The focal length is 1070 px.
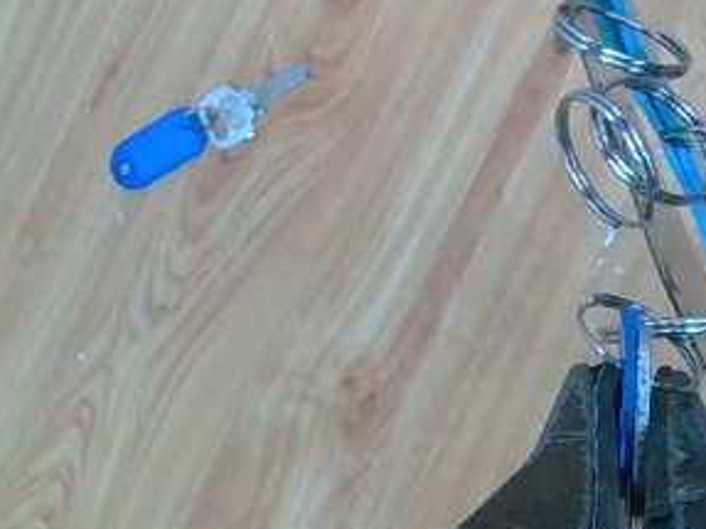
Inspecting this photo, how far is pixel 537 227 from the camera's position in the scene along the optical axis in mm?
420

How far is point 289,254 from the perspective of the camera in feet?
1.538

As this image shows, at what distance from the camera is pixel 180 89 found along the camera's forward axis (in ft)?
1.614

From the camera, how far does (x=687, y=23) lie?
393 mm

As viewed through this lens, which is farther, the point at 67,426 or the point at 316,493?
the point at 67,426

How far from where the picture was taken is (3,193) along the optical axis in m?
0.532

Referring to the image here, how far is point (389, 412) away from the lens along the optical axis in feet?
1.472

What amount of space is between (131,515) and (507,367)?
0.184 metres

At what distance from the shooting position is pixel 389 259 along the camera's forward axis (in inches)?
17.66

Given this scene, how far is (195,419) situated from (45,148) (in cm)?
13.9

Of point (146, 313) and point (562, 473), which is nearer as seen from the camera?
point (562, 473)

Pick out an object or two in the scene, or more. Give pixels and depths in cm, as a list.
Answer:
- loose blue-headed key (185,136): 48.6 cm

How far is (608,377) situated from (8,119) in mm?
447

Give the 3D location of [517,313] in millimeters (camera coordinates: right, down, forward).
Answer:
(66, 20, 424)

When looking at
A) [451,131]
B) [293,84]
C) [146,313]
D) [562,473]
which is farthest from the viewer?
[146,313]

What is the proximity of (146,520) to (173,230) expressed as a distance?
126 mm

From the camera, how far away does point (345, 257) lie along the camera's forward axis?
457 mm

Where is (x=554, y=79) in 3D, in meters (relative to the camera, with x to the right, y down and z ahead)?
(0.079, -0.073, 0.417)
